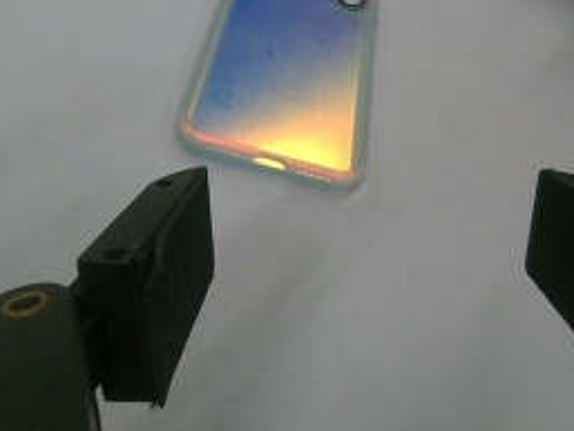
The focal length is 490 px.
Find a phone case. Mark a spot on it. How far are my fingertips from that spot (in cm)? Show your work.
Where the fingertips would meet: at (365, 203), depth ≈ 11.2 cm
Phone case: at (278, 97), depth ≈ 20.8 cm
Forward = object depth - fingertip depth = 20.8 - 11.2 = 9.6 cm
Right of the fingertips ≈ -2.9 cm
Down from the fingertips ≈ -4.4 cm
Total distance = √(forward² + right² + down²) = √(9.6² + (-2.9)² + (-4.4)²) = 11.0 cm
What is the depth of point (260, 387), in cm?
14.7
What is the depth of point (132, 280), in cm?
6.8
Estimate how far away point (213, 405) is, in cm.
14.1
